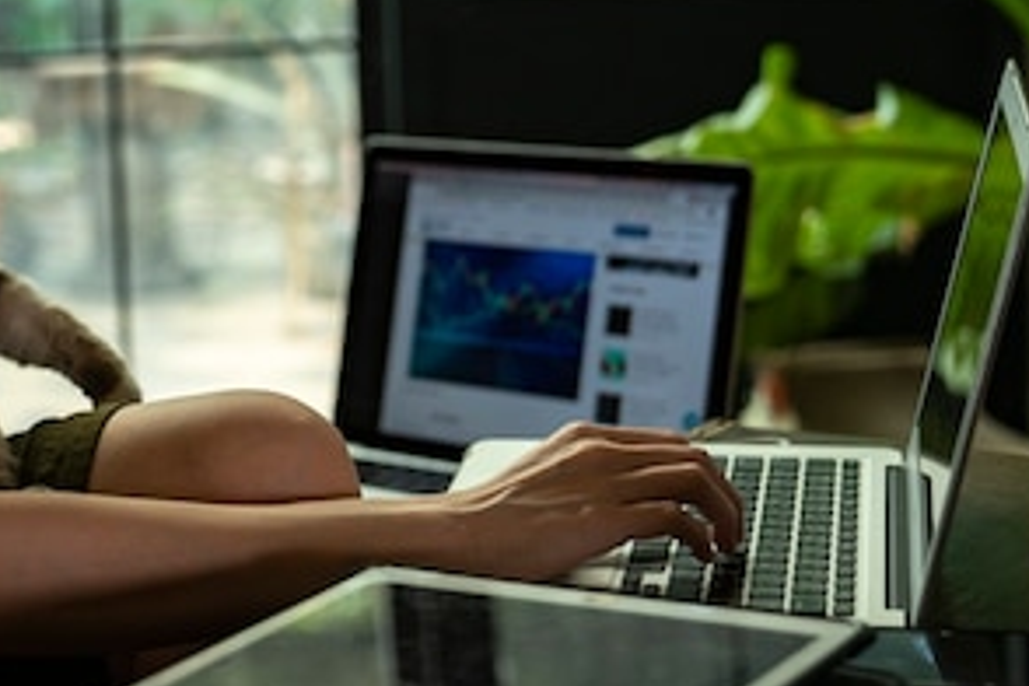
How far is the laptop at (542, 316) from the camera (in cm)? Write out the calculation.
Edges: (345, 297), (741, 297)
True span ≈ 30.6 cm
Span in pixels = 741 - 345 = 396 px
Focal length ≈ 2580 px
Depth = focal length · true span / span in pixels = 2580 · 30.6 / 396 = 199.4 cm
